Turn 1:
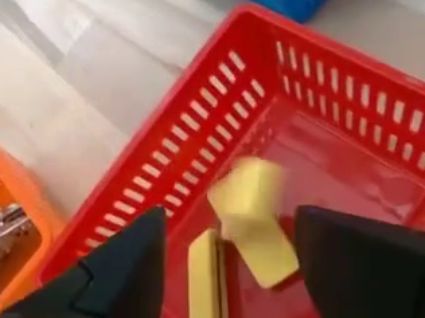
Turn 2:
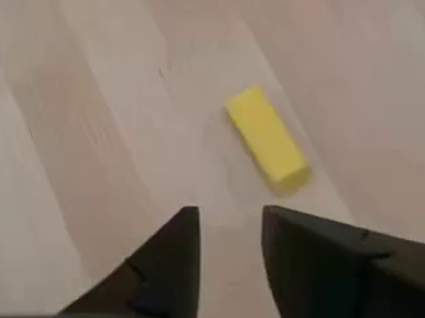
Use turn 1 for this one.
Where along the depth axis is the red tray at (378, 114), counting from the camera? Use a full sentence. In camera coordinates, the red tray at (378, 114) has a depth of 17.9 centimeters.
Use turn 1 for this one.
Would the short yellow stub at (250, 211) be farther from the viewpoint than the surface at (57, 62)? No.
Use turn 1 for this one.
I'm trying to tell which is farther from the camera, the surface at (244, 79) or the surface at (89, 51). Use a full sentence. Between the surface at (244, 79) and the surface at (89, 51), the greater distance from the camera belongs to the surface at (89, 51).
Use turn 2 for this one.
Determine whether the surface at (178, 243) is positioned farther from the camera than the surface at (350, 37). No.
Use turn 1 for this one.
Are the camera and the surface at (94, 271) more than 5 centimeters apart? Yes.
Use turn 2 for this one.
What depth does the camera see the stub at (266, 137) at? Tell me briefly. The stub at (266, 137) is at a depth of 23.6 centimeters.
